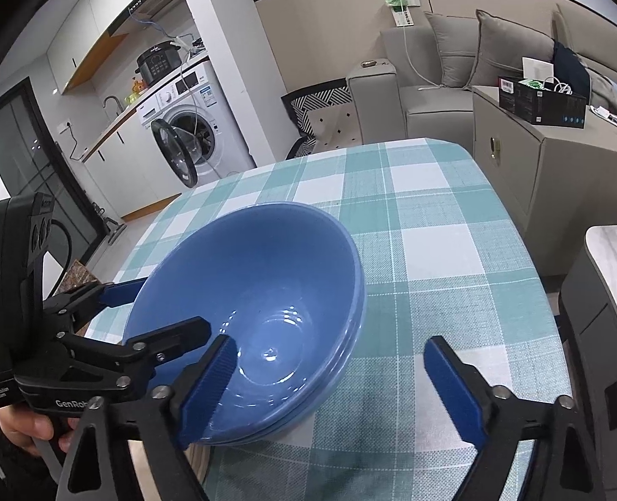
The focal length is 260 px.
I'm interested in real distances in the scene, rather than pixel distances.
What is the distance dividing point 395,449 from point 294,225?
0.583 ft

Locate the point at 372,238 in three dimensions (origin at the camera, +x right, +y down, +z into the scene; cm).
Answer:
(7.0, -1.3, 28.1)

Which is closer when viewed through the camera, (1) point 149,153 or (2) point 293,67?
(2) point 293,67

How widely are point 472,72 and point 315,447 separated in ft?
4.77

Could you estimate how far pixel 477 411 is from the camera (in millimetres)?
55

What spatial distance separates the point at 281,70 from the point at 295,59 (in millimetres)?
125

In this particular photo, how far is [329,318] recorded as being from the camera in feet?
0.59

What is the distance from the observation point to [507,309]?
0.17 metres

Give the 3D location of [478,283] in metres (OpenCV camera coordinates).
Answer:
(0.154, 0.028, 0.197)

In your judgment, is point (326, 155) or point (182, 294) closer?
point (182, 294)

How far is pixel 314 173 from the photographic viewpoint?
0.44 meters

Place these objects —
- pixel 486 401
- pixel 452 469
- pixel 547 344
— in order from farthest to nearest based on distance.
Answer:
pixel 547 344
pixel 452 469
pixel 486 401

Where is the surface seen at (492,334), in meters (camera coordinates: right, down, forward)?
(0.146, 0.065, 0.160)

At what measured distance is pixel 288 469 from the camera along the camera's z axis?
5.51 inches

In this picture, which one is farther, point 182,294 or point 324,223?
point 182,294

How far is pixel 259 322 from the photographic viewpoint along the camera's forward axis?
8.66 inches

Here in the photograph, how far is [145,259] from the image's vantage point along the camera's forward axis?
1.460ft

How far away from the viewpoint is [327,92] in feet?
4.89

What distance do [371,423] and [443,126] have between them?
101.1 cm

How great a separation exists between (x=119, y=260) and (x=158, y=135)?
42.21 inches

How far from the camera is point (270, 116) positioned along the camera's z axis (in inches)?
53.27

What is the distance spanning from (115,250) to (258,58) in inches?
76.41

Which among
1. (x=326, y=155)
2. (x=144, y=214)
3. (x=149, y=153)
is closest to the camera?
(x=326, y=155)
